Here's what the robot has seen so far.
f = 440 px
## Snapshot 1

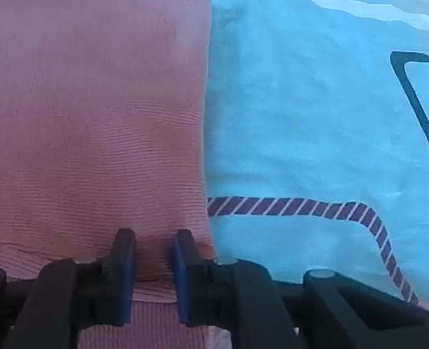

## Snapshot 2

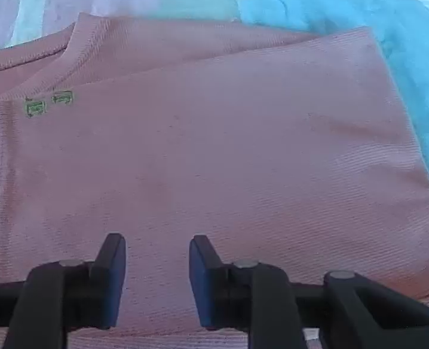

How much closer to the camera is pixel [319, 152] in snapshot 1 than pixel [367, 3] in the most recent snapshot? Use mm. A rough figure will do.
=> 102
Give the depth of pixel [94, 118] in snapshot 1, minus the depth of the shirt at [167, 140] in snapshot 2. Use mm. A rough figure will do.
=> -44
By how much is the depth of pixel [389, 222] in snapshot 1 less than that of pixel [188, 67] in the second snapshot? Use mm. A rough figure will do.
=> 69
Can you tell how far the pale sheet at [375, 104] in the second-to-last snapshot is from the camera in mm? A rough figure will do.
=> 251
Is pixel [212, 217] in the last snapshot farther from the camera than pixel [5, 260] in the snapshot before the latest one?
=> yep
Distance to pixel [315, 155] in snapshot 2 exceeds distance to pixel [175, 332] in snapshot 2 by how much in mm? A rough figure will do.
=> 50
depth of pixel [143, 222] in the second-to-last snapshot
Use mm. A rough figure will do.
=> 167
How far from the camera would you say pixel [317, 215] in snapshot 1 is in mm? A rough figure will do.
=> 195
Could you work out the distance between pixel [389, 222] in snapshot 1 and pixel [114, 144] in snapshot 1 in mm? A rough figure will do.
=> 132
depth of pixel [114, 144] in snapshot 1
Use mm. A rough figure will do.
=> 186
